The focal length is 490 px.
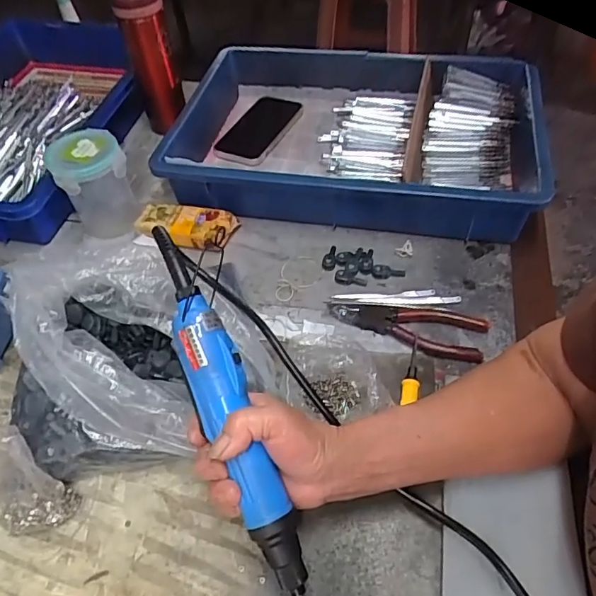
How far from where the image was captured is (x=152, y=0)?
0.545 m

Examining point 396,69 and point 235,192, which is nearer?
point 235,192

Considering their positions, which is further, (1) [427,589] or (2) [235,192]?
(2) [235,192]

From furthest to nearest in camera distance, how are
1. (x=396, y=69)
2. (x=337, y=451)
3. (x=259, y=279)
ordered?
(x=396, y=69)
(x=259, y=279)
(x=337, y=451)

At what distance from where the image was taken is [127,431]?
0.382 m

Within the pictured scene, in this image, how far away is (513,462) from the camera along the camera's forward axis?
35.0 cm

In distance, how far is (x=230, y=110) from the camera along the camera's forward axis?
0.693 metres

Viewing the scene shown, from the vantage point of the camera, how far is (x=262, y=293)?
517mm

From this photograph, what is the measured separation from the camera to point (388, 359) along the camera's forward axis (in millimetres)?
457

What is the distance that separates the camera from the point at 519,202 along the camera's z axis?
18.09 inches

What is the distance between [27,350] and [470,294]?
0.401 meters

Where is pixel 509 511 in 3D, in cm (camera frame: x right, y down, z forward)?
(15.4, 15.6, 35.8)

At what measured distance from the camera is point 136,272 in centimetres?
39.7

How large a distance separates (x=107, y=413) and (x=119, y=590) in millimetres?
127

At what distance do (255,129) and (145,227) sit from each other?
0.757 feet

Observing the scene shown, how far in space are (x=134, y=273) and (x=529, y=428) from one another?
318mm

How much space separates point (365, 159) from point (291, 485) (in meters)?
0.402

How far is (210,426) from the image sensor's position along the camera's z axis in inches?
13.46

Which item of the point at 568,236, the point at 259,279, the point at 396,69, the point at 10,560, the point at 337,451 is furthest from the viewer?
the point at 568,236

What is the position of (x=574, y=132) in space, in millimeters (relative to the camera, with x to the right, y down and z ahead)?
(747, -446, 1324)

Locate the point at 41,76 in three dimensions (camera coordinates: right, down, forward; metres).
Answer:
(-0.424, -0.365, 0.809)

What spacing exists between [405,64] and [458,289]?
30.6 centimetres

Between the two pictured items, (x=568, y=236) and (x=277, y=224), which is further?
(x=568, y=236)
